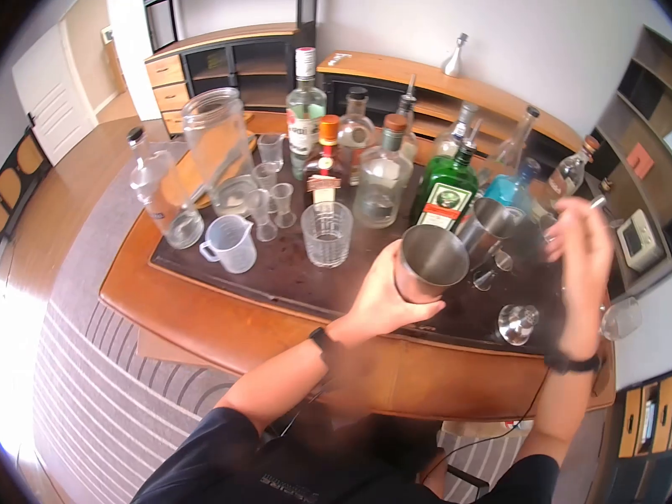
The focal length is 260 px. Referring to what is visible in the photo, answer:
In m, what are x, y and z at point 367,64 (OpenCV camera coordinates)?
(0.165, -1.099, 1.217)

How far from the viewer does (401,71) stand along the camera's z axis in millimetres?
1241

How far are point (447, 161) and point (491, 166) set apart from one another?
7.73 inches

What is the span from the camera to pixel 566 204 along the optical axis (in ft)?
0.596

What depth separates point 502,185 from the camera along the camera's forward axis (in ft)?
1.274

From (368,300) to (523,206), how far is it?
34.5 centimetres

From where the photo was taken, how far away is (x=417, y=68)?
4.126 feet

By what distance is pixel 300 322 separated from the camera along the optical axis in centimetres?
41.7

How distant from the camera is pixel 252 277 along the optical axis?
1.529 feet

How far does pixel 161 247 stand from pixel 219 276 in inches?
6.80

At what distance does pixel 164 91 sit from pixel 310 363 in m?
2.118

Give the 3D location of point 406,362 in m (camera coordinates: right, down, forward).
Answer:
(0.115, 0.185, 0.393)

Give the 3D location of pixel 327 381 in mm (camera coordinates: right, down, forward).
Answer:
(-16, 200, 364)

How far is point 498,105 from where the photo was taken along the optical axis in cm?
119.5

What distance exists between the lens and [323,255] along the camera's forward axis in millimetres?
423

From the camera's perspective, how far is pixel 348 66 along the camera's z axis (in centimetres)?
118.3

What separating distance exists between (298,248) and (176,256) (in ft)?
0.891
